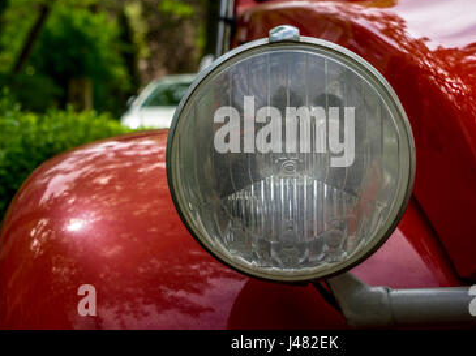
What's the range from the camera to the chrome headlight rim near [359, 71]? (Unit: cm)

~86.8cm

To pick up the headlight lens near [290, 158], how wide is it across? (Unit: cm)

~18.7cm

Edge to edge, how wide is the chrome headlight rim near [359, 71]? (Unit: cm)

~18.6cm

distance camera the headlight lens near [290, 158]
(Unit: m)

~0.863m

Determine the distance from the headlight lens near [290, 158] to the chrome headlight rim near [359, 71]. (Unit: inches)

~3.4in

